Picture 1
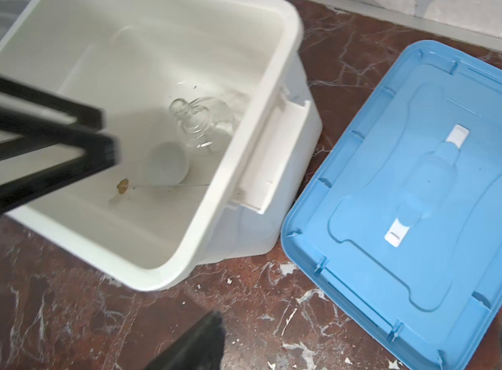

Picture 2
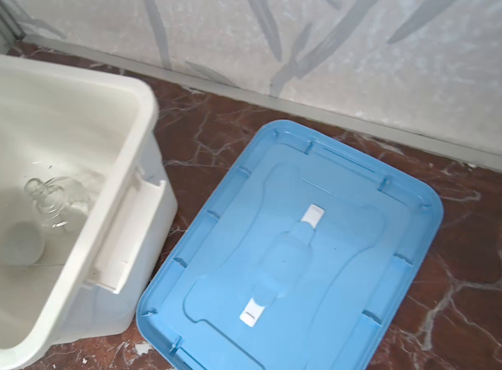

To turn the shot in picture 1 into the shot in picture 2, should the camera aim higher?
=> Yes.
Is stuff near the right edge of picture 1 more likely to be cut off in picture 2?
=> No.
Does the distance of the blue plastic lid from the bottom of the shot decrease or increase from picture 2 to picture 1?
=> Increase.
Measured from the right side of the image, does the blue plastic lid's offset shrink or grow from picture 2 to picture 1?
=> Shrink.
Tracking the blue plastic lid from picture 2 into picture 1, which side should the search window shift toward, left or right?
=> Right.
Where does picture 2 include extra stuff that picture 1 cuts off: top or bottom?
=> Top.
